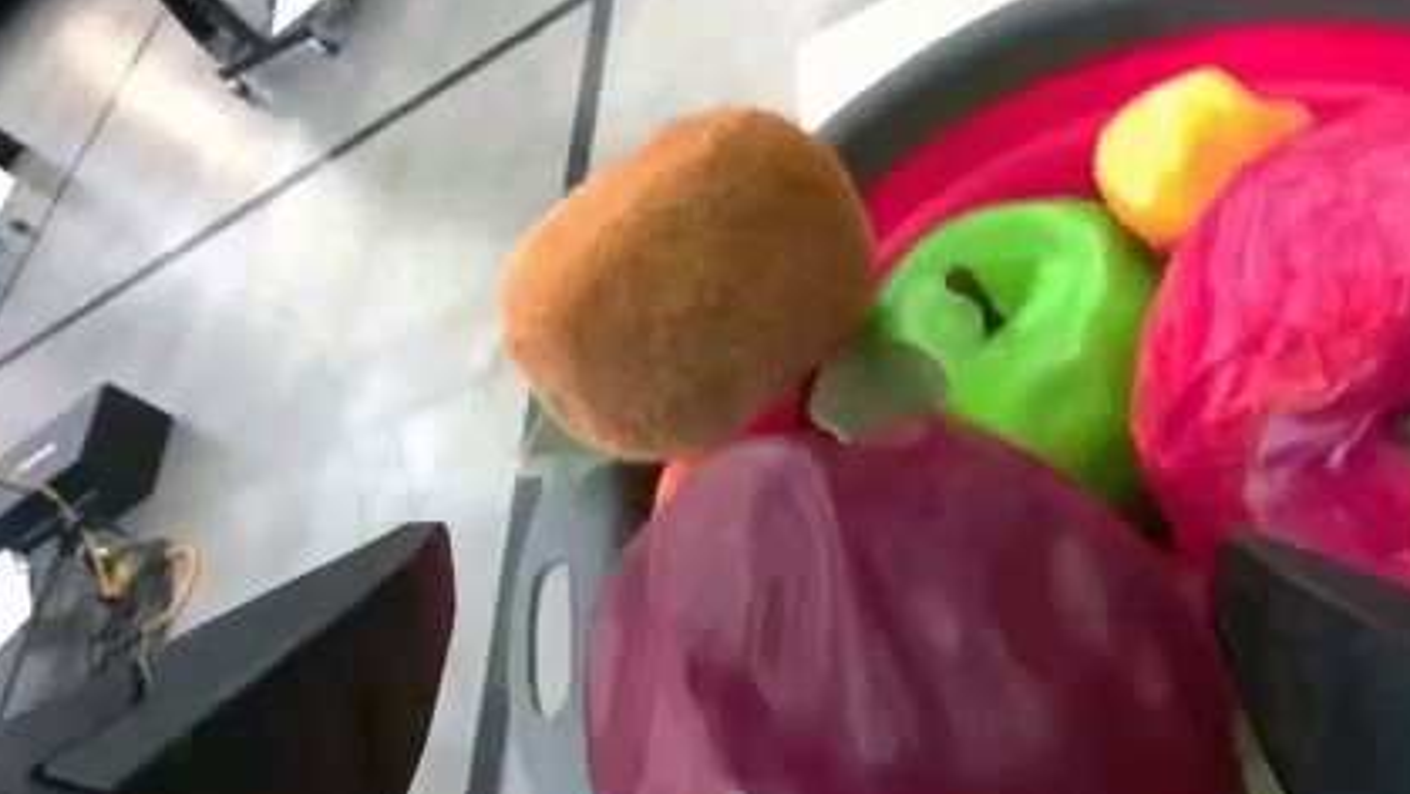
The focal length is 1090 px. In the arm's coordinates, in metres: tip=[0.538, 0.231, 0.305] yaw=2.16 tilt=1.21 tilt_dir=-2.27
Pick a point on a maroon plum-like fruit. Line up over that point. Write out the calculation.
Maroon plum-like fruit: at (933, 711)
Spot straight below the gripper: (840, 572)
Error right in the image ≈ 0.008 m
Error up in the image ≈ -0.016 m
Image right, in the arm's axes = (cos(yaw), sin(yaw)) = (cos(2.16), sin(2.16)) = (-0.556, 0.831)
Image up, in the arm's axes = (-sin(yaw), cos(yaw)) = (-0.831, -0.556)
Move = error right × image right + error up × image up = 0.008 × (-0.556, 0.831) + (-0.016) × (-0.831, -0.556) = (0.009, 0.016) m
Goal = tip + move = (0.538, 0.231) + (0.009, 0.016) = (0.547, 0.247) m
Length of the move = √(0.009² + 0.016²) = 0.018 m
Already lined up (within 0.02 m)? 0.018 < 0.02, so yes
